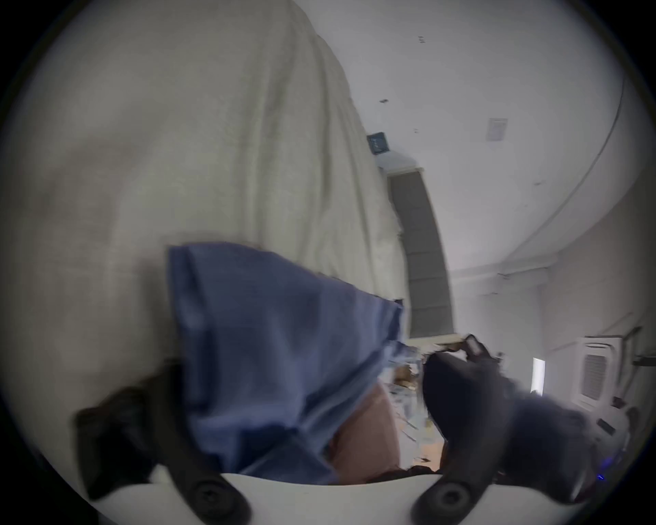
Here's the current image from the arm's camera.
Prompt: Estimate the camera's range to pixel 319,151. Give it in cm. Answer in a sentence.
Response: The camera is 22.2 centimetres from pixel 319,151.

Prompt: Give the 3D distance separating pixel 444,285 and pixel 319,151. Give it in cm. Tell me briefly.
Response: Roughly 103.4 centimetres in a straight line.

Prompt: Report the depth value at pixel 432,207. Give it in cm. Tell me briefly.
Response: Approximately 113.1 centimetres.

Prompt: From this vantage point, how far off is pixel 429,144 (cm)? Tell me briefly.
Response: Roughly 106.5 centimetres from the viewpoint.

